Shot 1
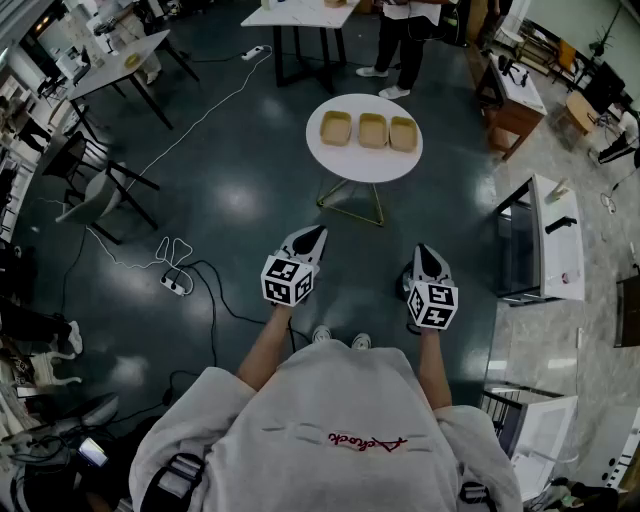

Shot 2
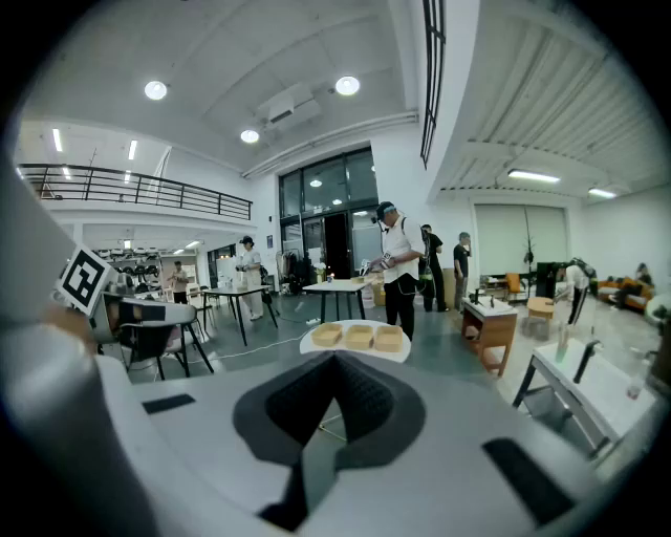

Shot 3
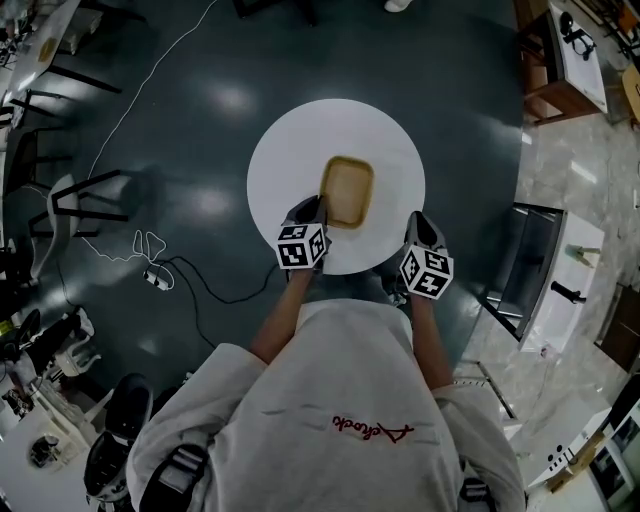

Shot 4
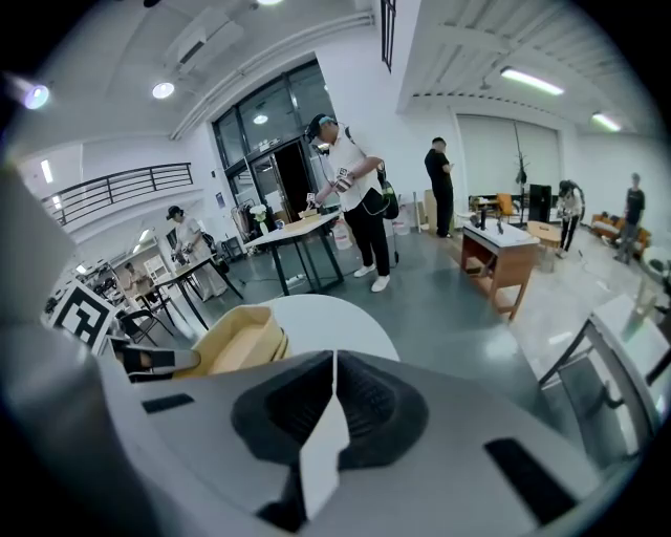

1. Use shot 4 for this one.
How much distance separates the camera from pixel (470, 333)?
0.81 m
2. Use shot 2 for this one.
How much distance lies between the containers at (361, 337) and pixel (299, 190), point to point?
5.54 m
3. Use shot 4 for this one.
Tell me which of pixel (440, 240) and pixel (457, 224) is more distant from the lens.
pixel (457, 224)
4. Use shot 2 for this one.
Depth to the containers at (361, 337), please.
0.71 m
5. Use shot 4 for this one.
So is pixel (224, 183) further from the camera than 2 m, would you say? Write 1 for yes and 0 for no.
1
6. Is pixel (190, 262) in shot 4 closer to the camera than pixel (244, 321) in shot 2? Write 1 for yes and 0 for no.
1
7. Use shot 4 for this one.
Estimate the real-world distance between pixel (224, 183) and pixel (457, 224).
5.98 m
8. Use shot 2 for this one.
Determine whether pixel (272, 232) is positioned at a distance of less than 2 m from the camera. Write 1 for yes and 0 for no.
0
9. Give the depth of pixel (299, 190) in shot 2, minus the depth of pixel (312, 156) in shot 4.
1.86 m
